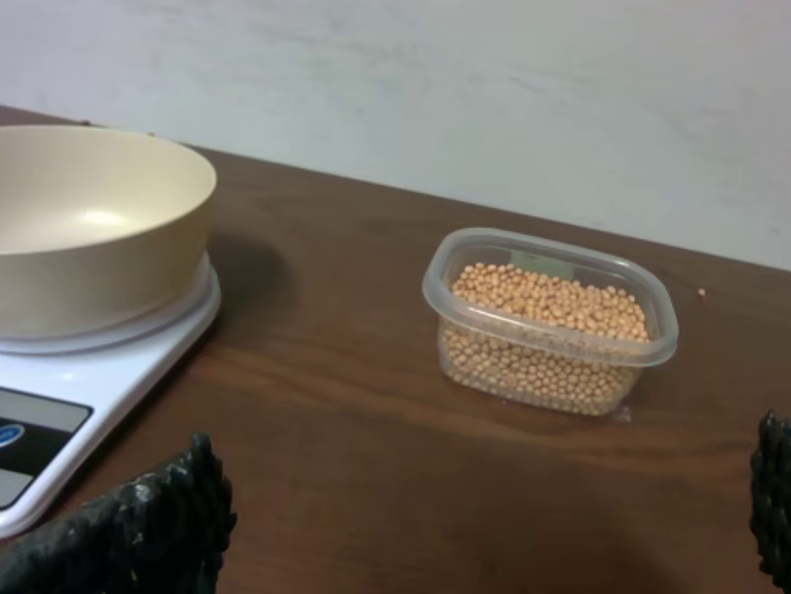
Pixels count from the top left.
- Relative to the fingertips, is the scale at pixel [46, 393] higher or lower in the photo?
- Higher.
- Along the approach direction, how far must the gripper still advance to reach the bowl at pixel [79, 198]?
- Roughly 27.5 cm.
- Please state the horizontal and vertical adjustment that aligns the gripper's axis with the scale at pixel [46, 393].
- 21.7 cm left, 8.5 cm down.
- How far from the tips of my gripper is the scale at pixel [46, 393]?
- Roughly 27.6 cm.
